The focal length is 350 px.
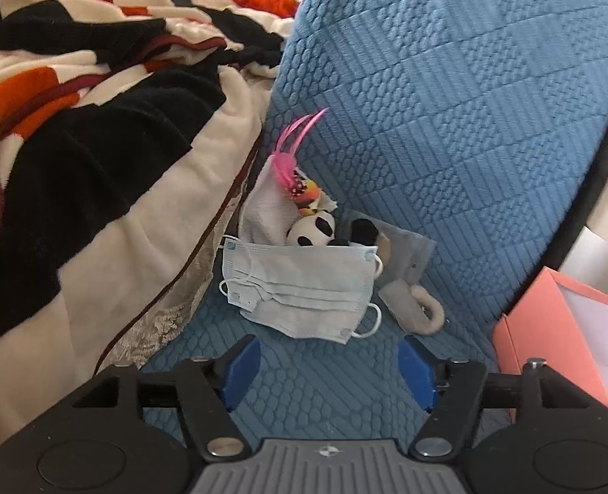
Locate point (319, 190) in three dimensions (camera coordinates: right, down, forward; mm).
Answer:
(17, -63, 393)

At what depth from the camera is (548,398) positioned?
73 millimetres

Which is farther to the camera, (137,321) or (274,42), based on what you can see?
(274,42)

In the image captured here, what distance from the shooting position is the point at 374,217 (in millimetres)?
410

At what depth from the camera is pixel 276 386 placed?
0.284m

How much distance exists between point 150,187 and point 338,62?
0.219m

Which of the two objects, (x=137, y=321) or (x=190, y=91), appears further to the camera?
(x=190, y=91)

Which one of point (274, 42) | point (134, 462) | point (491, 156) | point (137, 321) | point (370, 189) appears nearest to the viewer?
point (134, 462)

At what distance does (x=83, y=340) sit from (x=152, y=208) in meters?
0.099

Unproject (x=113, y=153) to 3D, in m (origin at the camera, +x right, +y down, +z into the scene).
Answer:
(-0.125, -0.062, 0.201)

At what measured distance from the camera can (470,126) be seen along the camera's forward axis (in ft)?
1.054

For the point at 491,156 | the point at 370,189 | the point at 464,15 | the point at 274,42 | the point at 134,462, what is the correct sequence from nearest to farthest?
the point at 134,462
the point at 464,15
the point at 491,156
the point at 370,189
the point at 274,42

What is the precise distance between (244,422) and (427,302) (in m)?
0.254

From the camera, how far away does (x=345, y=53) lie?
313mm

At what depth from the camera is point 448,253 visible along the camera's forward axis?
40.4 centimetres

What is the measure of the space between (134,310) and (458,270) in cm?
36.0

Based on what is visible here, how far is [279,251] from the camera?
0.369 m

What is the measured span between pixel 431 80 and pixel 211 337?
0.324 meters

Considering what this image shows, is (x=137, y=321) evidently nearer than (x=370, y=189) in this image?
Yes

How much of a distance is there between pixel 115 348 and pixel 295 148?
0.818ft

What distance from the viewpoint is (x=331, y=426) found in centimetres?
26.4

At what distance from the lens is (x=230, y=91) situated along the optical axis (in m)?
0.335

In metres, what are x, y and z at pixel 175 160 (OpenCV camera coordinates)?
(-0.097, -0.065, 0.248)
